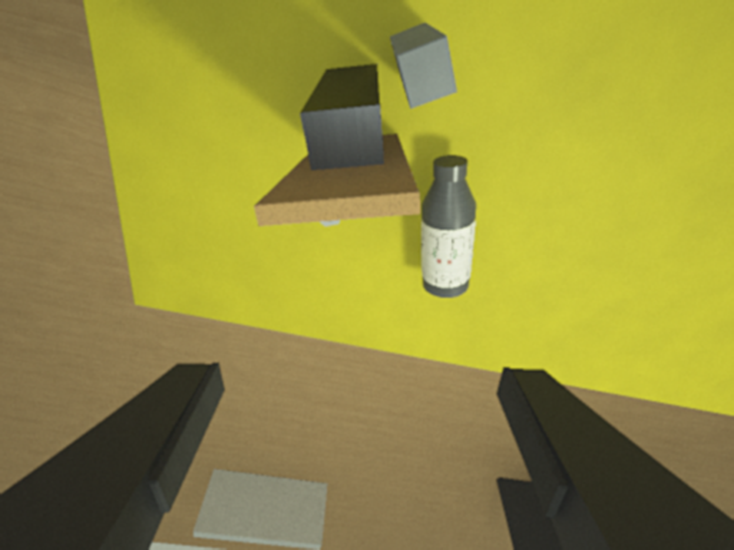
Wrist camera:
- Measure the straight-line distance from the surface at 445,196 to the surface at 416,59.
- 0.137 meters.
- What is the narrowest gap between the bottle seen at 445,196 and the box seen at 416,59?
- 0.070 meters.
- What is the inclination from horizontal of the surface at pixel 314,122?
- 0 degrees.
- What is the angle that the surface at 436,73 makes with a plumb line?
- 90 degrees.
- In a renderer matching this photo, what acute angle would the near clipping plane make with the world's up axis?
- 52 degrees.
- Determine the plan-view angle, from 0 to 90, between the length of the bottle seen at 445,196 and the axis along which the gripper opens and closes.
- 83 degrees.
